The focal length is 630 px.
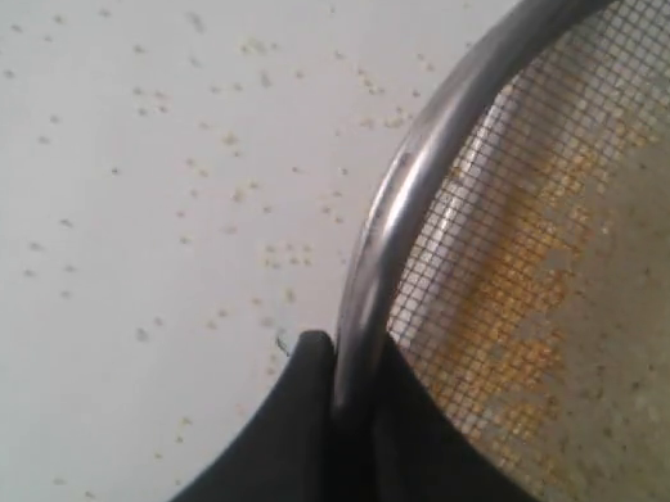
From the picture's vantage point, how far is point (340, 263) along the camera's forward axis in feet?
0.598

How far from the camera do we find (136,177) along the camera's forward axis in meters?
0.172

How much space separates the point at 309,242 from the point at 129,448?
77 millimetres

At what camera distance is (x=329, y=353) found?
10.5cm

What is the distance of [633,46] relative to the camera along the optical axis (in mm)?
176

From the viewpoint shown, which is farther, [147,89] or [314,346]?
[147,89]

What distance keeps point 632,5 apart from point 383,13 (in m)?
0.068

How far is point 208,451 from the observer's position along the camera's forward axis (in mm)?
186

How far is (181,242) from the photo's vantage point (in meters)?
0.177

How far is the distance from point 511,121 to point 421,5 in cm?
4.1

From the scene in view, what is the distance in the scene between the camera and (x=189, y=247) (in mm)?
177

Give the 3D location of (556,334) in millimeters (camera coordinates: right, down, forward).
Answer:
(65, 24, 189)

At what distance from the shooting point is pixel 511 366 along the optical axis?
0.188m

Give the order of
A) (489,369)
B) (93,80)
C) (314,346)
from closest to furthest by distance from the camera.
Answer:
(314,346)
(93,80)
(489,369)

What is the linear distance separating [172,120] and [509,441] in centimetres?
13.4

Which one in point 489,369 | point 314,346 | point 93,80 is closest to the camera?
point 314,346

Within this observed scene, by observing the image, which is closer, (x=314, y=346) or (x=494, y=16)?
(x=314, y=346)

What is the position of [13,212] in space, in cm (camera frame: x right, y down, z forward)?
(-8.6, -1.0, 17.0)

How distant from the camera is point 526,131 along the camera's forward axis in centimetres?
17.8

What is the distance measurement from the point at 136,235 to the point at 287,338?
0.051 metres

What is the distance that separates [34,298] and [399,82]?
116 mm

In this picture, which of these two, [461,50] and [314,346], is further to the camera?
[461,50]

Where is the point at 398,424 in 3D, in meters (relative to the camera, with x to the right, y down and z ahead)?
(0.008, 0.023, 0.085)
